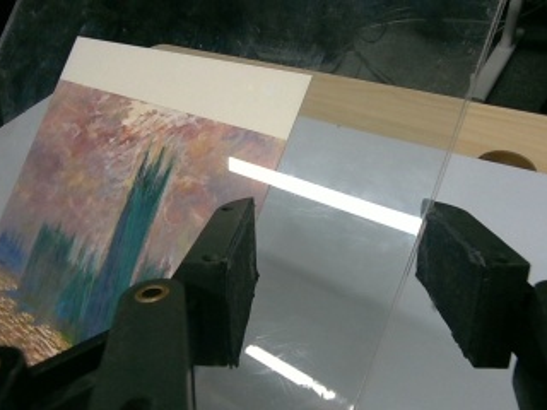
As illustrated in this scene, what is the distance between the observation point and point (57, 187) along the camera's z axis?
0.582 ft

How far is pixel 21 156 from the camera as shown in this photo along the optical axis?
0.19m

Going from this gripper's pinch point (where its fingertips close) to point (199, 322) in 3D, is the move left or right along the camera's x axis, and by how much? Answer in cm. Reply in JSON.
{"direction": "left", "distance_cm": 3.4}

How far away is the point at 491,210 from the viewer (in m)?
0.25

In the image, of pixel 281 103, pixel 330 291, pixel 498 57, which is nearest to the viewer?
pixel 330 291

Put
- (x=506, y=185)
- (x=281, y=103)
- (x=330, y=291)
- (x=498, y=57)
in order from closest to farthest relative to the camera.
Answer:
(x=330, y=291) < (x=281, y=103) < (x=506, y=185) < (x=498, y=57)

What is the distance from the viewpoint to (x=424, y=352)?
0.686ft

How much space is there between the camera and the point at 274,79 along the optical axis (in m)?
0.15

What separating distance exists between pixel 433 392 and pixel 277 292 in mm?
138

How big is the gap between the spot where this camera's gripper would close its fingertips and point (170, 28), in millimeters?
122

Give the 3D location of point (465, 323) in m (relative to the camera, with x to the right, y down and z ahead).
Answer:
(0.039, 0.024, 0.072)

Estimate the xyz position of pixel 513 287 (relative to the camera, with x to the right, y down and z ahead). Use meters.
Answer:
(0.045, 0.016, 0.066)

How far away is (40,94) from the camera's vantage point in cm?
18.9

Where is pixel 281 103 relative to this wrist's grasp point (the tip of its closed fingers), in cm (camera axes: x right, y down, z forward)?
(-1.6, -4.6, 3.4)

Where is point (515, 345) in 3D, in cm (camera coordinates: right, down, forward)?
(4.7, 2.8, 6.8)

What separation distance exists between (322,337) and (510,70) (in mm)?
1550

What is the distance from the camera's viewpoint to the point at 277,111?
0.15m

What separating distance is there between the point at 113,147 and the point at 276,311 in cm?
10.6

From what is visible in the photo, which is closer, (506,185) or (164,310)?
(164,310)

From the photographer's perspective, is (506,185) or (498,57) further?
(498,57)

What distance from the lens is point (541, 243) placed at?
0.23 meters

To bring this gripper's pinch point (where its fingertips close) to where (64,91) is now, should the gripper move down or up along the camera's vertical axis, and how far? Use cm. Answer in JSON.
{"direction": "up", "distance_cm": 6.0}

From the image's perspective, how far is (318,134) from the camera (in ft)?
0.42

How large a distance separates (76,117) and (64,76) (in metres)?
0.02

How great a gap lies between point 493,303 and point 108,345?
66 millimetres

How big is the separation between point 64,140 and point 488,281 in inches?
7.21

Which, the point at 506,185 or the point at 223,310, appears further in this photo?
the point at 506,185
